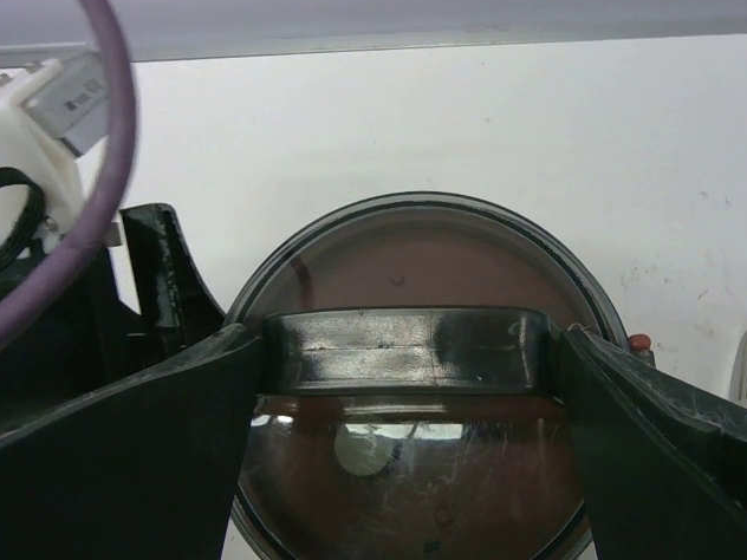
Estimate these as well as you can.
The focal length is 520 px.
How far is the lid at column 390, row 476 from the end effector fingertips in m? Reply in plain English.
Answer: Straight-line range from the fingertips to the lid at column 390, row 476: 0.045 meters.
